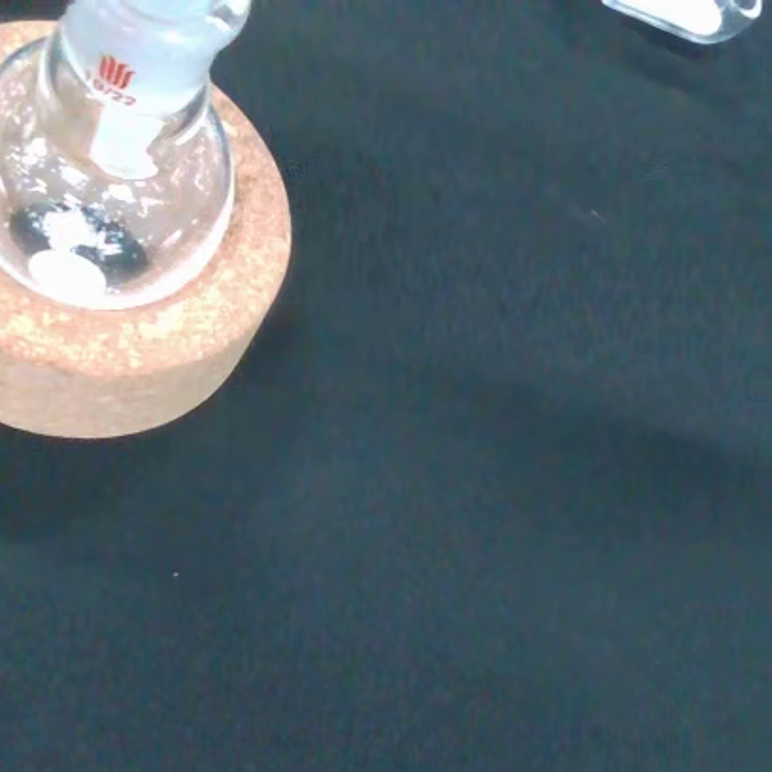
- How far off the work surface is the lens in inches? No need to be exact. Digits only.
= 8
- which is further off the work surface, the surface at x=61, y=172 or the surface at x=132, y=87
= surface at x=132, y=87
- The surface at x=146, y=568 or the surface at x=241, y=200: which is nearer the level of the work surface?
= surface at x=146, y=568
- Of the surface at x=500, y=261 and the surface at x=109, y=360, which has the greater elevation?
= surface at x=109, y=360
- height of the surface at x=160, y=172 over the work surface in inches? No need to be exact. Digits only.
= 2
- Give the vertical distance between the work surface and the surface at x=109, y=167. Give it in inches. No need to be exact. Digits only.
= 2
